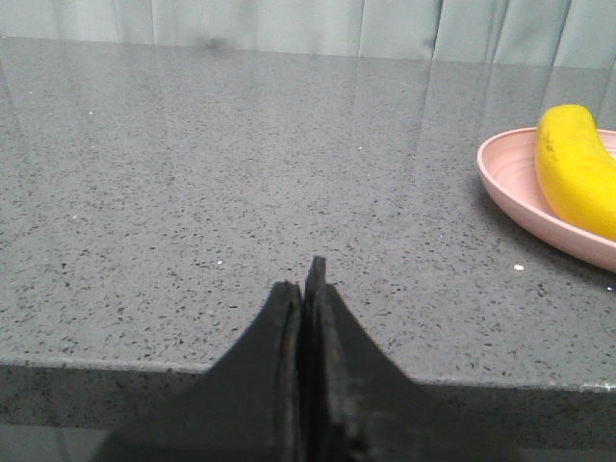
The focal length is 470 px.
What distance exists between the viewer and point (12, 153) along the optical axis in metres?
0.361

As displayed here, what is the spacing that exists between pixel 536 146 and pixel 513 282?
12.9cm

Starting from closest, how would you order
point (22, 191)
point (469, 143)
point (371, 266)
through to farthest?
1. point (371, 266)
2. point (22, 191)
3. point (469, 143)

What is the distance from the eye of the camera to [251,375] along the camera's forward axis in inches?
2.87

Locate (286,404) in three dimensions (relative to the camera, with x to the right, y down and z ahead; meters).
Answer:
(-0.004, 0.031, 0.075)

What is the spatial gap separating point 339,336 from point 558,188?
0.237 metres

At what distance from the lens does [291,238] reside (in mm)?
271

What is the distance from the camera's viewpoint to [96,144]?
1.257 ft

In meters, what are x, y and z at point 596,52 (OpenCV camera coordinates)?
(0.447, -0.244, 0.740)

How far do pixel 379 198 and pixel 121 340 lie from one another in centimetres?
18.6

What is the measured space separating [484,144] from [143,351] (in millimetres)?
247

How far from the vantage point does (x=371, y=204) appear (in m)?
0.311

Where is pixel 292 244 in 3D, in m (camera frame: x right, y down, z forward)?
(-0.009, 0.020, 0.265)

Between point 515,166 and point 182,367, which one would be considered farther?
point 515,166

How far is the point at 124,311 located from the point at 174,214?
8.9 centimetres

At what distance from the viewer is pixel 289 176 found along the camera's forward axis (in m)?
0.346

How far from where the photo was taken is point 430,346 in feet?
0.657

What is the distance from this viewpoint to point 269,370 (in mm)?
75

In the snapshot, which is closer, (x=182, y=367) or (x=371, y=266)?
(x=182, y=367)

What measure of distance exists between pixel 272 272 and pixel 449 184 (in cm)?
16.7

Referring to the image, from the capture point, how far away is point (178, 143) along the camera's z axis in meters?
0.392

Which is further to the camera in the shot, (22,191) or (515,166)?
(515,166)

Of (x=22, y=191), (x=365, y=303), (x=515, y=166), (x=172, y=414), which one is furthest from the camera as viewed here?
(x=515, y=166)
